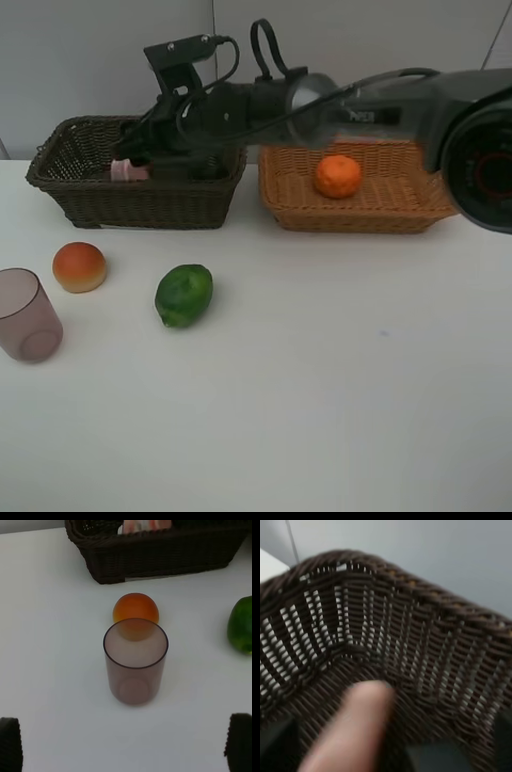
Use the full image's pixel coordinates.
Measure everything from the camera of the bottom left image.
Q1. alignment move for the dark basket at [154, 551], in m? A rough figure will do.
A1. That's 0.07 m to the right and 0.05 m up.

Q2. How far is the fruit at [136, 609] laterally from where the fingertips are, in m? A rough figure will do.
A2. 0.03 m to the right.

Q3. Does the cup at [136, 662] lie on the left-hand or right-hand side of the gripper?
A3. That's right.

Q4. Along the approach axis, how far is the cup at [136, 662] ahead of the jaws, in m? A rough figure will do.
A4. Roughly 0.21 m ahead of the tips.

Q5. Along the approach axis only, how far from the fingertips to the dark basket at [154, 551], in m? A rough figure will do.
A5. 0.36 m ahead.

